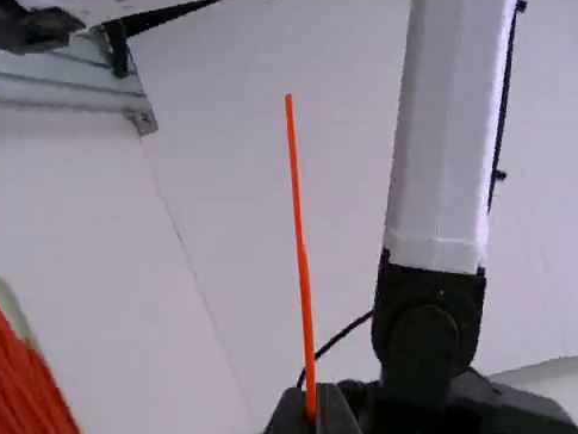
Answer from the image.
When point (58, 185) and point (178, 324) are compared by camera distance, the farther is point (178, 324).
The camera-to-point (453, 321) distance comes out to 24.1cm.
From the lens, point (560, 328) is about 79.4cm away.
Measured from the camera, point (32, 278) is 49.8cm away.
